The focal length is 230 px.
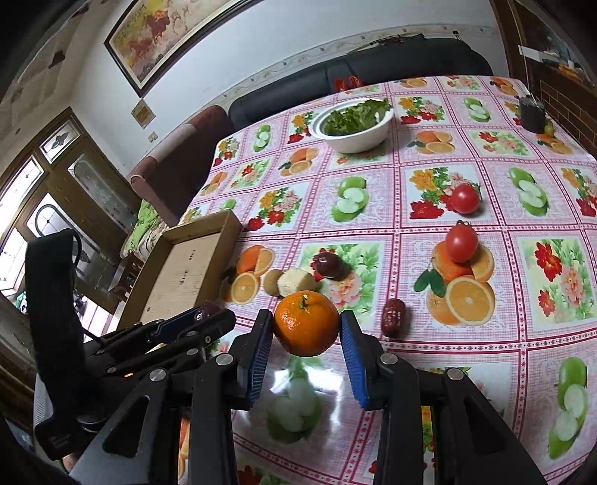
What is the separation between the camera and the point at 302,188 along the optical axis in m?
0.349

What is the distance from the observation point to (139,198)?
2691 millimetres

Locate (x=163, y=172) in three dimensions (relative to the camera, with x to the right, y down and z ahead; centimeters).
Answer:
(-88.2, -52.3, 116.9)

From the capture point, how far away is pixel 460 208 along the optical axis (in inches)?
7.67

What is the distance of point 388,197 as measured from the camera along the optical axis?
0.864ft

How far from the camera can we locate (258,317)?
11.1 cm

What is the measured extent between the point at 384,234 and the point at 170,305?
12.69 inches

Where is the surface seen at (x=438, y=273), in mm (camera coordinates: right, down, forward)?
(121, 15, 183)

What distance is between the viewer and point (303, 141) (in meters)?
0.443

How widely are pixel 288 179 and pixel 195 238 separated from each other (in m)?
0.206

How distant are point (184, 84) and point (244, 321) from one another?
2.217 metres

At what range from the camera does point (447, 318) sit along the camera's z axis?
6.17 inches

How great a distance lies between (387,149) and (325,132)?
109mm

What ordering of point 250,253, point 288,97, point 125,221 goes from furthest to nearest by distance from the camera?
point 125,221
point 288,97
point 250,253

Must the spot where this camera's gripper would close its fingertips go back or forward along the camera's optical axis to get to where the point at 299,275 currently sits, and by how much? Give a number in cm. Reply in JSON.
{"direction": "forward", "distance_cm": 9.0}

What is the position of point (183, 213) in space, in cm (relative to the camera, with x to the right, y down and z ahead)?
(-80.8, -28.6, 135.5)

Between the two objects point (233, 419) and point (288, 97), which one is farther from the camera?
point (288, 97)

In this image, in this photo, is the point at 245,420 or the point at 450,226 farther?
the point at 450,226

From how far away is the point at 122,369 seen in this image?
0.087m

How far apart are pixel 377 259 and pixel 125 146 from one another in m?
3.341

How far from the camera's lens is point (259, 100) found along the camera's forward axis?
1.316 metres

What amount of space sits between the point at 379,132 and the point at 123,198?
3523 mm

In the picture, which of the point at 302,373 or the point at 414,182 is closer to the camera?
the point at 302,373

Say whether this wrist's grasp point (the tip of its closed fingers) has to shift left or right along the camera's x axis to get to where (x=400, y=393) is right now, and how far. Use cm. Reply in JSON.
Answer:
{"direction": "right", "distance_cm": 2.9}

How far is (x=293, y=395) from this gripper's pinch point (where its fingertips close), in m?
0.094

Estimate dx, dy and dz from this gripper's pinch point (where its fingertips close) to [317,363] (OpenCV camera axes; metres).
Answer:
(0.010, 0.055, 0.054)

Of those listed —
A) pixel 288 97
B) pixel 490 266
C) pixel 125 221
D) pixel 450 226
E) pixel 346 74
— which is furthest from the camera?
pixel 125 221
